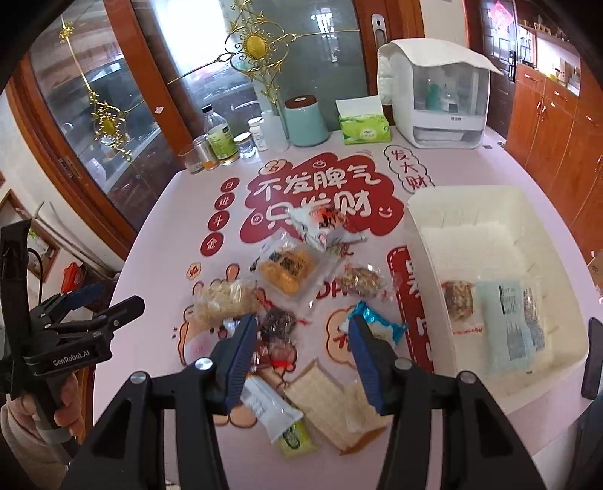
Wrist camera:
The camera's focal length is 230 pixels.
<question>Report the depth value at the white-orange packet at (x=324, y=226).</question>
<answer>approximately 29.9 centimeters</answer>
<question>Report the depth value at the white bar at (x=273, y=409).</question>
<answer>approximately 22.3 centimeters</answer>
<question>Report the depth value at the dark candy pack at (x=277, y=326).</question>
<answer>approximately 30.0 centimeters</answer>
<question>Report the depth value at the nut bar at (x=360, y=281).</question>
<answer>approximately 30.1 centimeters</answer>
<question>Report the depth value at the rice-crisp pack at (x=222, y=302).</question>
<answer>approximately 32.5 centimeters</answer>
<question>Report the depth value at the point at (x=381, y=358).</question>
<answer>approximately 8.1 centimeters</answer>
